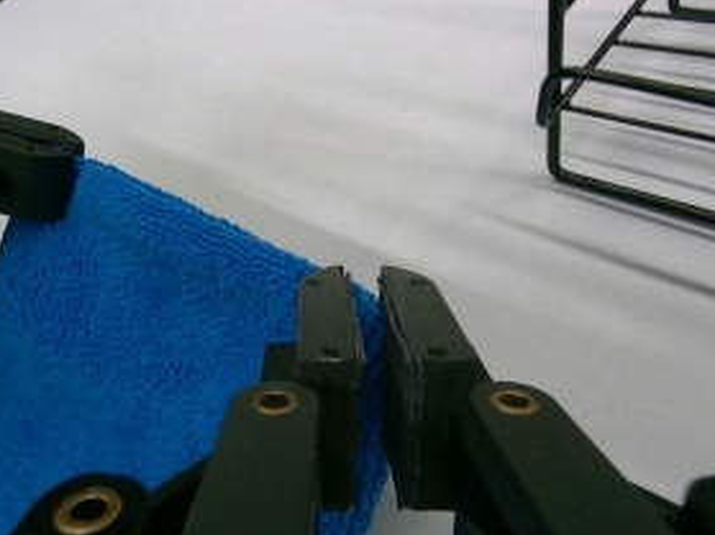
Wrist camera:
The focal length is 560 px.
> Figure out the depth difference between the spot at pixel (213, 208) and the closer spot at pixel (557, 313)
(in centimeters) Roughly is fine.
7
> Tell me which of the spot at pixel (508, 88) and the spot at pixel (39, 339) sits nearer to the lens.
spot at pixel (39, 339)
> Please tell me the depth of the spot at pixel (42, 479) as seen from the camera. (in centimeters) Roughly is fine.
16
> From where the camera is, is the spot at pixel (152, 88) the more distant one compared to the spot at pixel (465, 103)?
Yep.
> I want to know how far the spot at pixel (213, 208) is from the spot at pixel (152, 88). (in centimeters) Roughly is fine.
13
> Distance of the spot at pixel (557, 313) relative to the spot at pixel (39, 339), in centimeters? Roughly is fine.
17
